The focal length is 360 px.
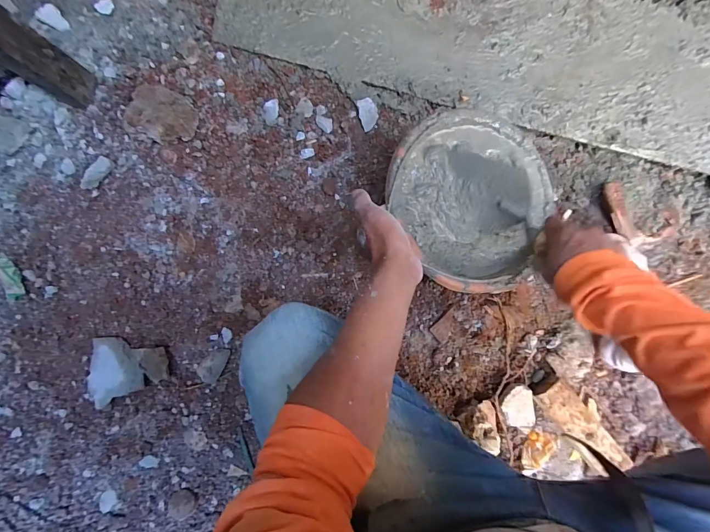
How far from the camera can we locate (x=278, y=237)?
639 millimetres

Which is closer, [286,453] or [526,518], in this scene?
[286,453]

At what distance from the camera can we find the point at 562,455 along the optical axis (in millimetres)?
679

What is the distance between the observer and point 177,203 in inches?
24.44

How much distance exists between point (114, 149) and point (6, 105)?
18.1 cm

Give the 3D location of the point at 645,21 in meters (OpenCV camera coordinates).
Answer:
(0.522, -0.440, 0.653)

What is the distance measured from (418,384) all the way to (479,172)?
383 mm

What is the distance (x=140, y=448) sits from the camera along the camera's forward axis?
2.012 ft

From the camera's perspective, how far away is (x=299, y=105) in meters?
0.635

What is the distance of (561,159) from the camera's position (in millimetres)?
698

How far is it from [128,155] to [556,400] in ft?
2.830

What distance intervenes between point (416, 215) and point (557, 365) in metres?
0.422

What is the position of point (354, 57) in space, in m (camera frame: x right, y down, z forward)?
(-0.001, -0.363, 0.632)

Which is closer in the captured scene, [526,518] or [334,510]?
[334,510]

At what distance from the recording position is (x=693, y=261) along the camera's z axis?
2.322 ft

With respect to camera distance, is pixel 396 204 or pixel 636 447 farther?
pixel 636 447

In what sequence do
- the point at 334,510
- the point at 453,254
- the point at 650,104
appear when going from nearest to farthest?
the point at 334,510 < the point at 453,254 < the point at 650,104

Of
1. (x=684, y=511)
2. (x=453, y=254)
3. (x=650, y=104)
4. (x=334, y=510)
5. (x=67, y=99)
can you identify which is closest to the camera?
(x=334, y=510)

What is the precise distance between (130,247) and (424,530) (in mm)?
597

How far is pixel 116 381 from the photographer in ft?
1.929

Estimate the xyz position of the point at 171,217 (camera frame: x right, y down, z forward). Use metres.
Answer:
(-0.313, -0.083, 0.620)

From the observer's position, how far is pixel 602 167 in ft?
2.278

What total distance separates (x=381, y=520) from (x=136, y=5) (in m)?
0.844
